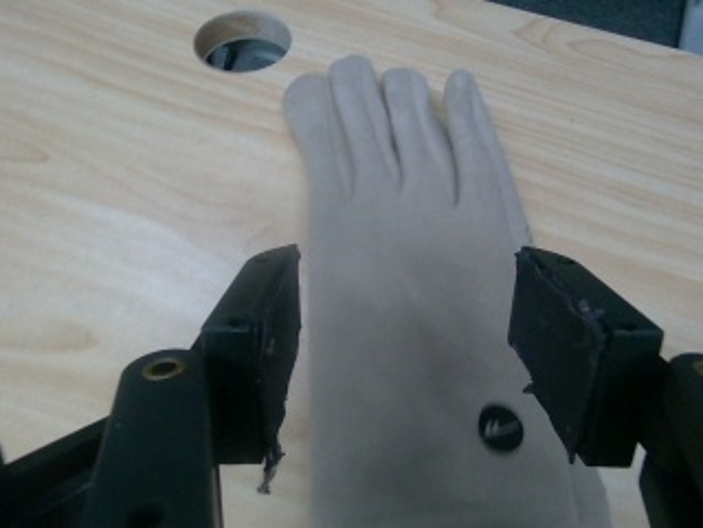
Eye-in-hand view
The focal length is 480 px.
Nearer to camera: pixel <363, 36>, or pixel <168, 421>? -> pixel <168, 421>
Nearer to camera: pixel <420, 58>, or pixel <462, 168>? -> pixel <462, 168>
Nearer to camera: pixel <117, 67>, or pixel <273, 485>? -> pixel <273, 485>
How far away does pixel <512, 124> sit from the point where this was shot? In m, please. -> 0.222 m
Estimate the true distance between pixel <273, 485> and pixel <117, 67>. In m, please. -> 0.208 m
